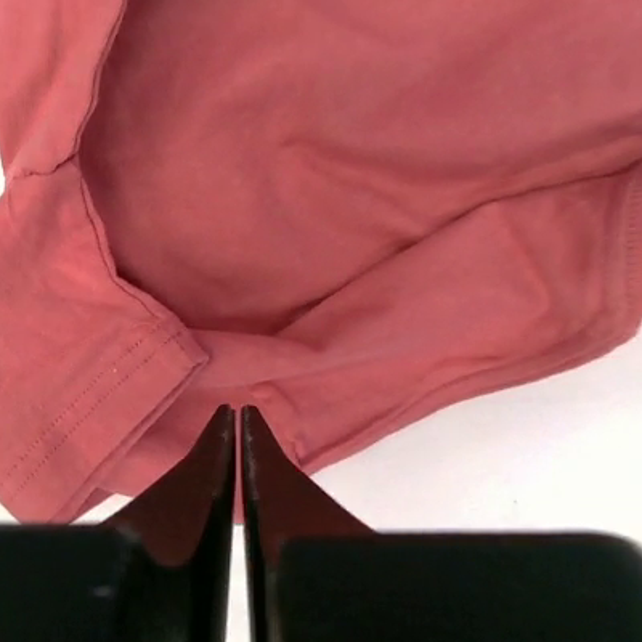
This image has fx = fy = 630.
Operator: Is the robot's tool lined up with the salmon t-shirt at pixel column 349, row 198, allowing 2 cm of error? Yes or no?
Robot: no
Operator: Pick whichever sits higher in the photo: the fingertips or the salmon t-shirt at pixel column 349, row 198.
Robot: the salmon t-shirt at pixel column 349, row 198
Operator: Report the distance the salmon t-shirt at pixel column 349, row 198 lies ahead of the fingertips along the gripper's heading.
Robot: 11 cm
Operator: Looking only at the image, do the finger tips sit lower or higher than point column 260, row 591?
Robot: higher
